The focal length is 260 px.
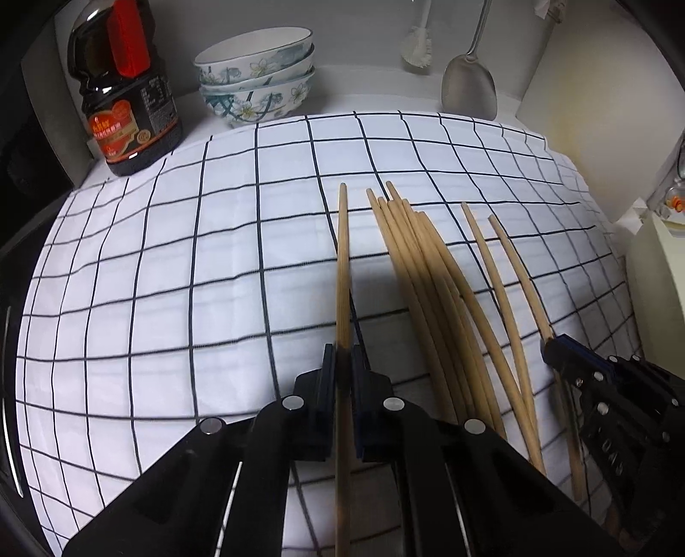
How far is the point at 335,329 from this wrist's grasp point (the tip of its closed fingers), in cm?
1.4

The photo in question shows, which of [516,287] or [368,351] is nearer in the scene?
[368,351]

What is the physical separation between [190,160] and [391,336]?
0.707 feet

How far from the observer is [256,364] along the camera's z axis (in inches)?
4.95

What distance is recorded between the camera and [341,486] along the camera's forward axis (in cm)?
9.8

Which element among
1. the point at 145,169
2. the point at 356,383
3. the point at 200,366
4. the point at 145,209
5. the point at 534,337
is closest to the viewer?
the point at 356,383

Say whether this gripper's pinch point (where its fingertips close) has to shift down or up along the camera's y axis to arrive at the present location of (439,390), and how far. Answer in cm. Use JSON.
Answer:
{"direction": "down", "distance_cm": 2.0}

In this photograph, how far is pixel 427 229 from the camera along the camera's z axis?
175mm

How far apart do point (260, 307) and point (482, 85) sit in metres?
0.349

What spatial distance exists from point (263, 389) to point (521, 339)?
160mm

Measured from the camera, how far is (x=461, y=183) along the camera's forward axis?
0.677 feet

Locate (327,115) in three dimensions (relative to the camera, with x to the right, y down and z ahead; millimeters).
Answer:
(-14, -161, 211)

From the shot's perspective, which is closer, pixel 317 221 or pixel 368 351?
pixel 368 351

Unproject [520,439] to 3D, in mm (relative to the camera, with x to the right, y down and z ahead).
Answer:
(107, 92, 111)

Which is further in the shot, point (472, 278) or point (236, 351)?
point (472, 278)

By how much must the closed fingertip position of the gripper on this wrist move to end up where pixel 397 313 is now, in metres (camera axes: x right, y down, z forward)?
(0.031, -0.019, 0.015)

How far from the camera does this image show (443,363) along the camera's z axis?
0.131 metres

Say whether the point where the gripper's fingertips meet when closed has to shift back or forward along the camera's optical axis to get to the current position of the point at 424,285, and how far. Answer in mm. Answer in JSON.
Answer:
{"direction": "forward", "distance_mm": 22}

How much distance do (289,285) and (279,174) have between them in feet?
0.318

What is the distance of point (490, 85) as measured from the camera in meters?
0.221

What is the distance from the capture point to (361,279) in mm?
154

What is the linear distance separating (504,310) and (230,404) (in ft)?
0.569

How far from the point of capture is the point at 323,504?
0.094m

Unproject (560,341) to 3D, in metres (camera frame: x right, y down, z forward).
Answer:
(0.138, 0.035, 0.121)

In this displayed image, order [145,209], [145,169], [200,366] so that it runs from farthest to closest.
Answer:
[145,169]
[145,209]
[200,366]

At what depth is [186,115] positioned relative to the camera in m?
0.238

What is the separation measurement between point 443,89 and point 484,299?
268 mm
